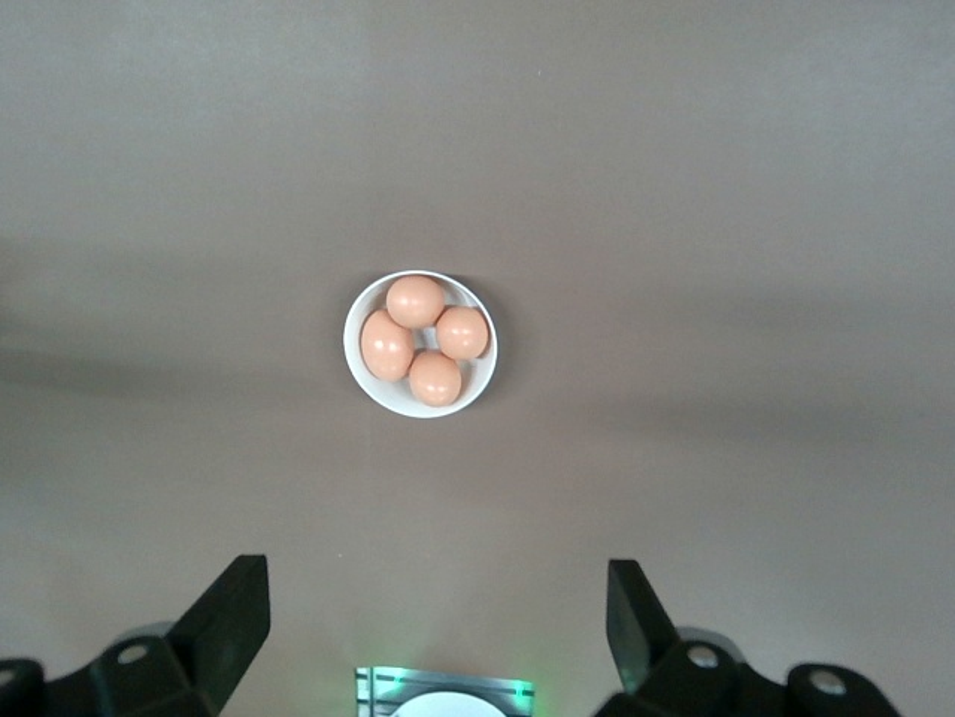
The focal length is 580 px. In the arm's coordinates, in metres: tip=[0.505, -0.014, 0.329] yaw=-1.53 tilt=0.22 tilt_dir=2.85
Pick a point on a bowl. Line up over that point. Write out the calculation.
Bowl: at (390, 395)
Going straight down, the gripper lands at: (493, 304)
Offset right in the image ≈ -0.083 m
Offset up in the image ≈ -0.068 m
Image right, in the arm's axes = (cos(yaw), sin(yaw)) = (cos(-1.53), sin(-1.53)) = (0.041, -0.999)
Image up, in the arm's axes = (-sin(yaw), cos(yaw)) = (0.999, 0.041)
Move = offset right · image right + offset up · image up = -0.083 · (0.041, -0.999) + (-0.068) · (0.999, 0.041) = (-0.071, 0.080) m
Goal = tip + move = (0.505, -0.014) + (-0.071, 0.080) = (0.434, 0.066) m
Distance to move = √((-0.071)² + 0.080²) = 0.107 m
Lined up to begin with (within 0.02 m)? 0.107 ≥ 0.02, so no
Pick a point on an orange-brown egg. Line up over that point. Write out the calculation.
Orange-brown egg: at (436, 374)
Going straight down, the gripper lands at: (493, 304)
Offset right in the image ≈ -0.042 m
Offset up in the image ≈ -0.044 m
Image right, in the arm's axes = (cos(yaw), sin(yaw)) = (cos(-1.53), sin(-1.53)) = (0.041, -0.999)
Image up, in the arm's axes = (-sin(yaw), cos(yaw)) = (0.999, 0.041)
Move = offset right · image right + offset up · image up = -0.042 · (0.041, -0.999) + (-0.044) · (0.999, 0.041) = (-0.046, 0.040) m
Goal = tip + move = (0.505, -0.014) + (-0.046, 0.040) = (0.459, 0.026) m
Distance to move = √((-0.046)² + 0.040²) = 0.061 m
Lined up to begin with (within 0.02 m)? 0.061 ≥ 0.02, so no
